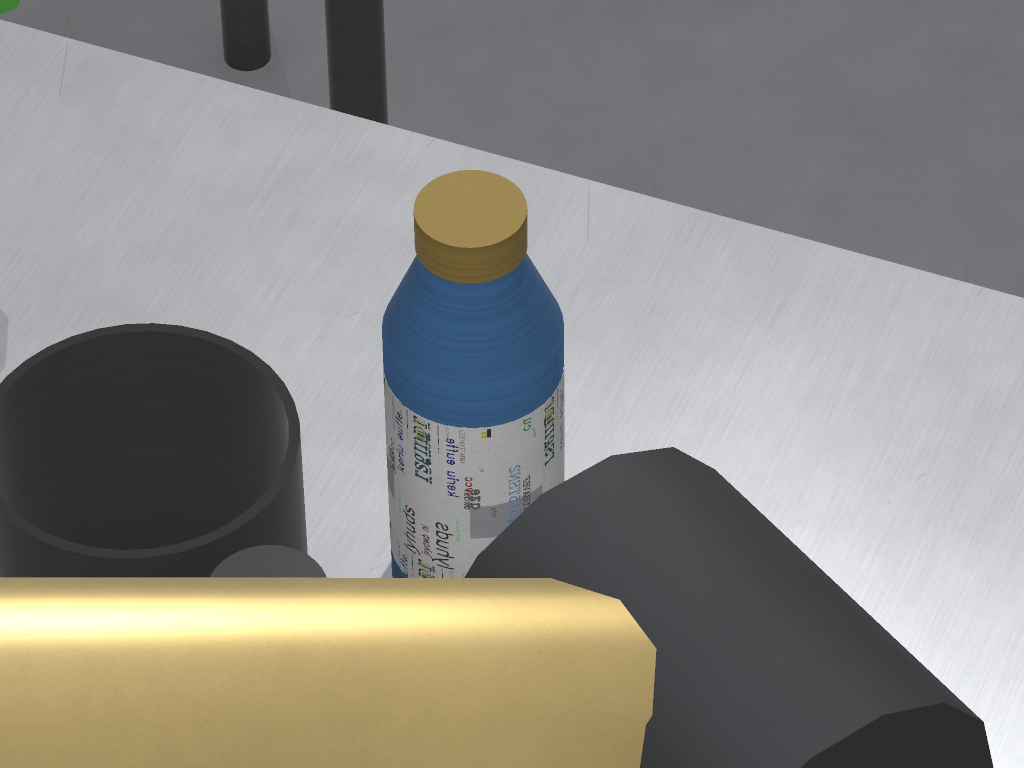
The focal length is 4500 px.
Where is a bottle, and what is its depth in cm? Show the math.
Pixel: (469, 378)
Endpoints: (383, 375), (564, 371)
Size in the image = sqrt((564 - 383)**2 + (375 - 371)**2) = 181 px
Real size ~ 4.9 cm
Distance from the camera = focal length * real size / size in the image = 4500 * 4.9 / 181 = 121.8 cm
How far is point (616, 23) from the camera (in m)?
2.668
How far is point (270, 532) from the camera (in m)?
1.179
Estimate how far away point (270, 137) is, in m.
1.417
